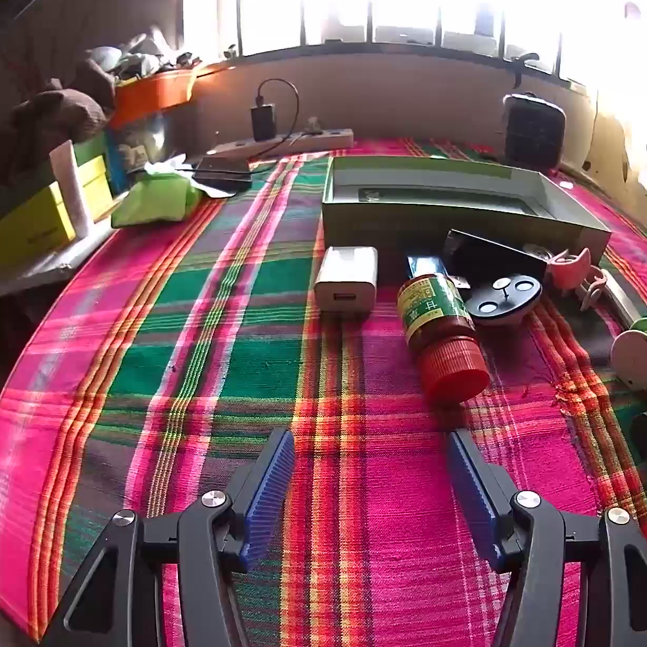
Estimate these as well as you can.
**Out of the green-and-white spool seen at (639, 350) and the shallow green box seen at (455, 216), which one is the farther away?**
the shallow green box

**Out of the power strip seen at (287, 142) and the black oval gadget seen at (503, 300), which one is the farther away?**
the power strip

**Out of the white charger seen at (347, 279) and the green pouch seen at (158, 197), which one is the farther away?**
the green pouch

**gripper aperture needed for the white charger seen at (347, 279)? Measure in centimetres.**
3.2 centimetres

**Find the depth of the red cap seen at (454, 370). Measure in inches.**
4.7 inches

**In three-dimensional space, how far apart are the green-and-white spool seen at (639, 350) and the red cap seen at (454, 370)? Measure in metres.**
0.115 metres

